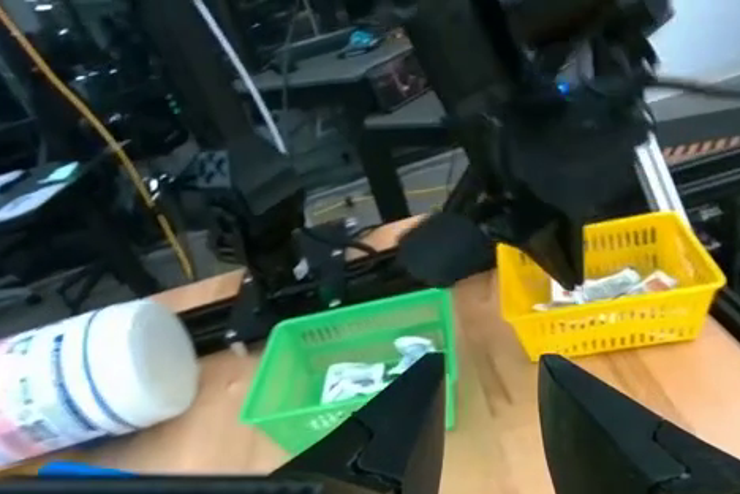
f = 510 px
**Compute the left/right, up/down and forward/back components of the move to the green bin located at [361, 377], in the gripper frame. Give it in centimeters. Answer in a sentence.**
Using the gripper's own axes, the move from the fingertips to the green bin located at [361, 377] is 8.2 centimeters to the left, 15.5 centimeters down and 27.5 centimeters forward.

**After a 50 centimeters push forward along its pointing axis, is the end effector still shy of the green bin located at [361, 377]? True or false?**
false

